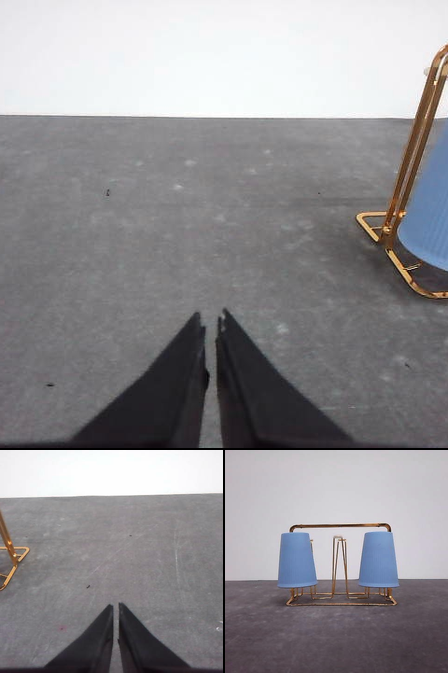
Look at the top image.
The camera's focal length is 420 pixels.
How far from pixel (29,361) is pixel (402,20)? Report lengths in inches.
27.2in
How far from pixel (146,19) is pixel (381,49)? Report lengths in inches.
14.5in
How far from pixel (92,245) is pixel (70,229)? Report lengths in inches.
1.4in
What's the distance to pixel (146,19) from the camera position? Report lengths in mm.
628mm
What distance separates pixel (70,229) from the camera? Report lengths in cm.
39.0cm
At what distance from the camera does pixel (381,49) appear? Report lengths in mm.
684mm
